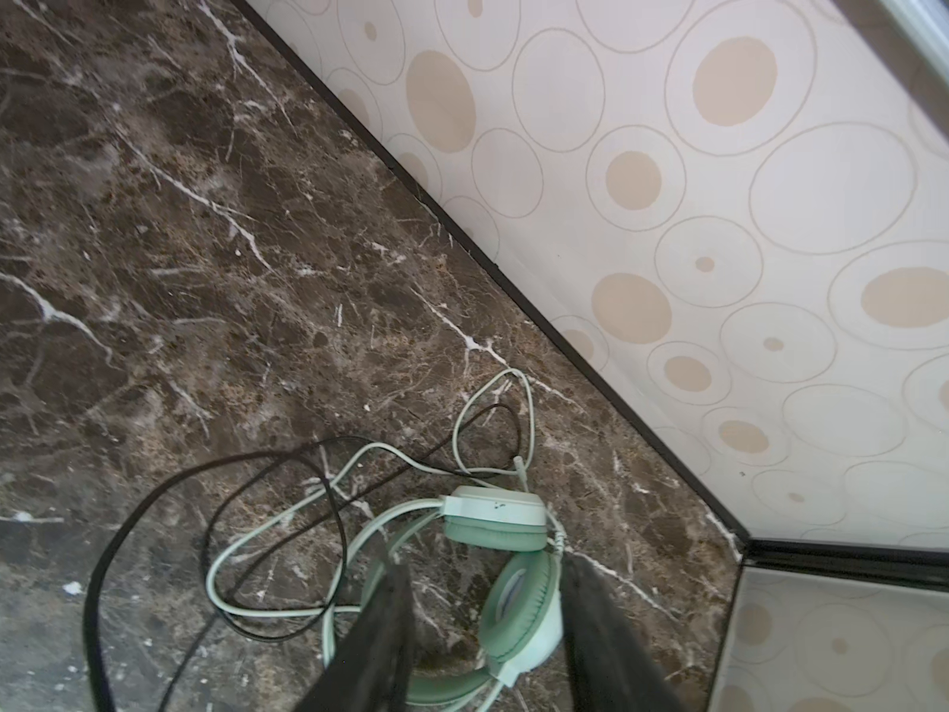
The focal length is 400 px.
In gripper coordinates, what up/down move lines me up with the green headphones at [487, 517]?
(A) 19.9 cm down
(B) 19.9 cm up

(A) 19.9 cm down

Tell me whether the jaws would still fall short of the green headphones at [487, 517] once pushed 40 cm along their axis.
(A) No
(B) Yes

(A) No

